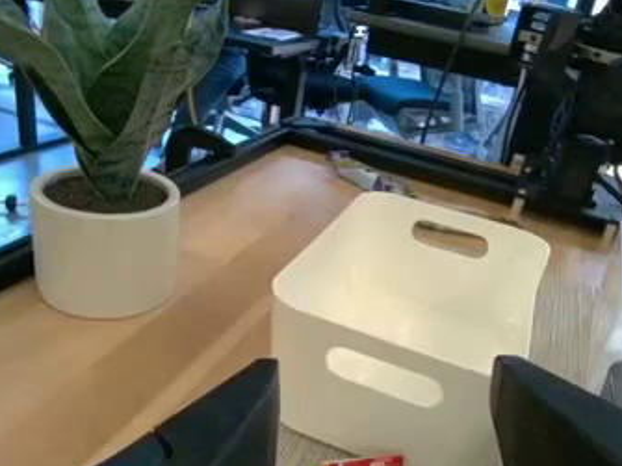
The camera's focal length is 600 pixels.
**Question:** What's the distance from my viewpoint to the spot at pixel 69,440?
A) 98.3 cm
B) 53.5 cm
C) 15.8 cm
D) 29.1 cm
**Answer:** D) 29.1 cm

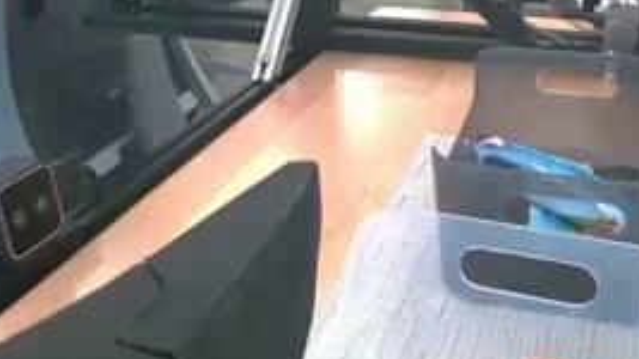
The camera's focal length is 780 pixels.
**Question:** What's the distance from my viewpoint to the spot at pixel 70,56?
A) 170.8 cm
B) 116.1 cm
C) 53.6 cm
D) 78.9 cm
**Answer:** B) 116.1 cm

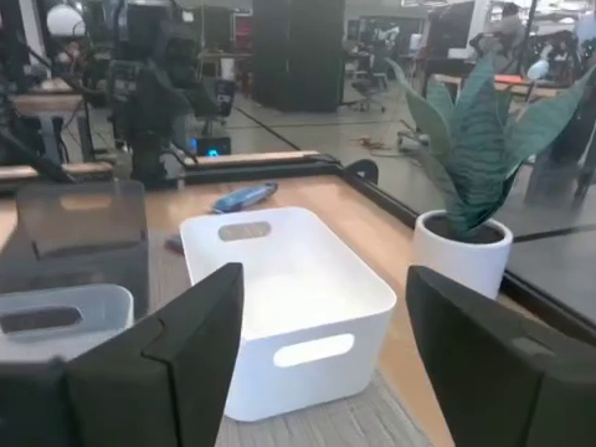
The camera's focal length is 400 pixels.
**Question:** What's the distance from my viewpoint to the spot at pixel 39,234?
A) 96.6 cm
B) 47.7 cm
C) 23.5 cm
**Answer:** B) 47.7 cm

